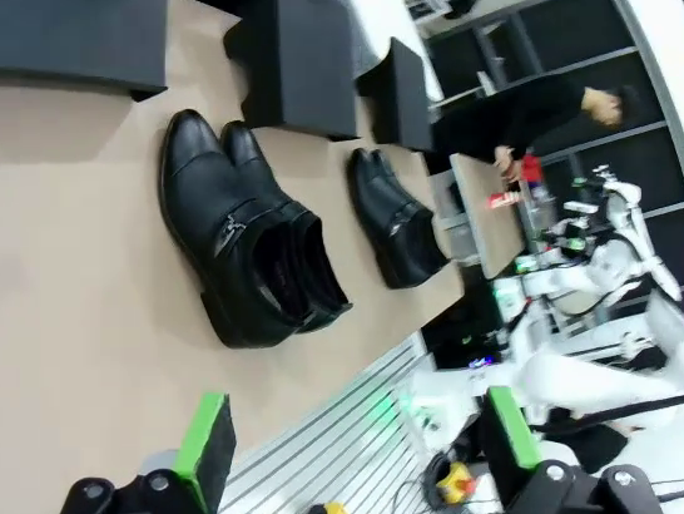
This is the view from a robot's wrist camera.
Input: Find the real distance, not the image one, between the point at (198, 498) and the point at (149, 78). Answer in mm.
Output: Looks like 399 millimetres.
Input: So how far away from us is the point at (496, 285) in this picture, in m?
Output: It's roughly 2.094 metres from the lens.
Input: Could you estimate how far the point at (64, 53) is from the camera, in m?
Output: Roughly 0.307 metres.
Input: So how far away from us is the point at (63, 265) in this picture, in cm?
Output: Close to 34.1 centimetres.
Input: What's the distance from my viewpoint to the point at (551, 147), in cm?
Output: 428.1 centimetres, roughly.
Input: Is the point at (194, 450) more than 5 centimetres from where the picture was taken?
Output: yep
